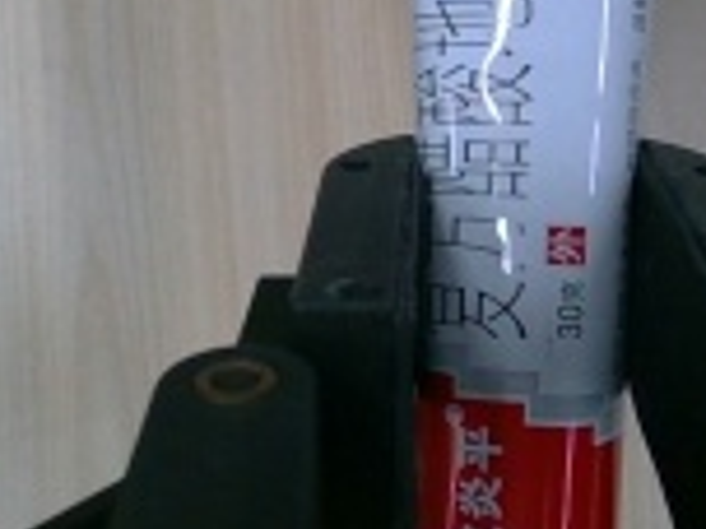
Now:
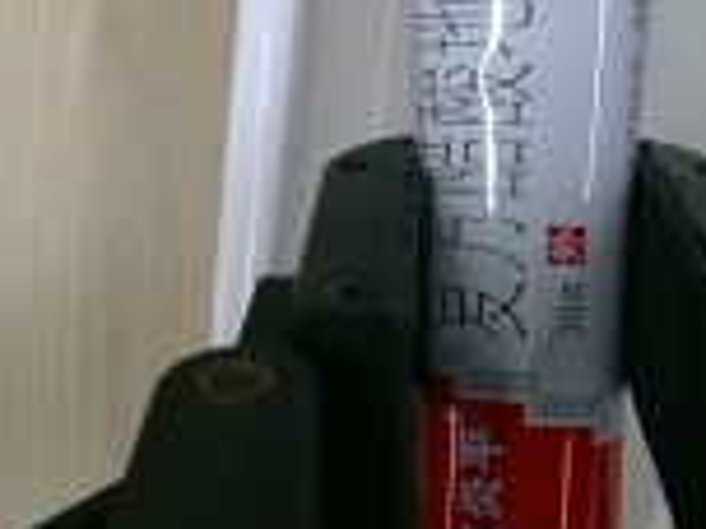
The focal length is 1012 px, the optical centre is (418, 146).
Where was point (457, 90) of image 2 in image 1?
moved
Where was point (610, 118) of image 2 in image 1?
moved
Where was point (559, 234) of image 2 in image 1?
moved
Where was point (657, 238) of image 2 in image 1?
on the gripper
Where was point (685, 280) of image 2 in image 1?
on the gripper
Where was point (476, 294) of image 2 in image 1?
moved
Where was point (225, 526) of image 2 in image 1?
on the gripper
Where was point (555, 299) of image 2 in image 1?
moved
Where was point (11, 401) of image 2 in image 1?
out of view
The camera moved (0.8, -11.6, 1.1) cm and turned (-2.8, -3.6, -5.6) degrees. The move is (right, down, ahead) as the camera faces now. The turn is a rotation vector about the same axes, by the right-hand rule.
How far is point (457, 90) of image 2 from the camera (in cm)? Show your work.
In image 1: it moved, so can't triangulate
Depth ≈ 8.9 cm
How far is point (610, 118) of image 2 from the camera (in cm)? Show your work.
In image 1: it moved, so can't triangulate
Depth ≈ 8.9 cm
